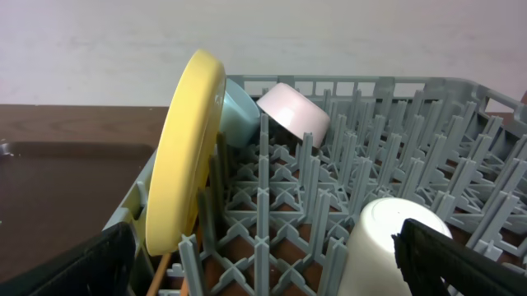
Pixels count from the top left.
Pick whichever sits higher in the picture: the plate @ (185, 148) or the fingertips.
The plate @ (185, 148)
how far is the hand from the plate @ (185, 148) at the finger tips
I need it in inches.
Roughly 3.7 inches
